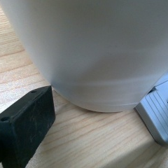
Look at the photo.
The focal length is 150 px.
Where along the depth axis is the surface at (x=135, y=74), counting from the camera, in cm? The surface at (x=135, y=74) sits about 6.1 cm away.
Could you work out the distance between the surface at (x=32, y=65) and the surface at (x=45, y=104), in cm? That's roughly 5.3 cm.
Quick check: how far is the surface at (x=83, y=133) from the surface at (x=74, y=147), in cm? The distance is about 1.0 cm.
Estimate the distance that separates the surface at (x=69, y=57) and the surface at (x=124, y=83). (in cm) About 2.7 cm, straight-line.
Tell me if the surface at (x=32, y=65) is nearer to the camera than 7 cm. No
Camera distance of the surface at (x=74, y=147), in cm? The camera is 9.5 cm from the surface at (x=74, y=147).
Is the surface at (x=124, y=83) at less than 10 cm from the camera? Yes
Tell which is farther away: the surface at (x=45, y=104) or the surface at (x=69, y=57). The surface at (x=45, y=104), by depth.
